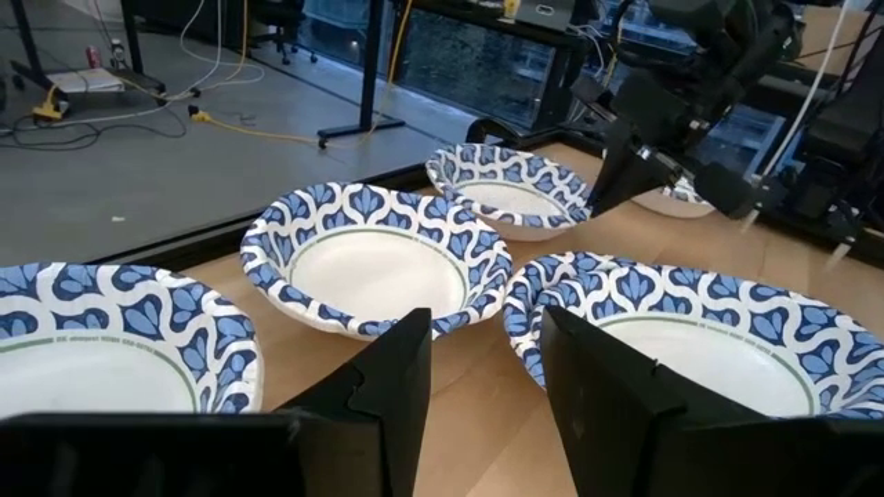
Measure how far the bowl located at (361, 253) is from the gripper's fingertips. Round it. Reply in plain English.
Approximately 10 in.
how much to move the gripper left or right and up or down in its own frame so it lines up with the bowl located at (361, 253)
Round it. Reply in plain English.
Move 3 in to the left and 3 in down.
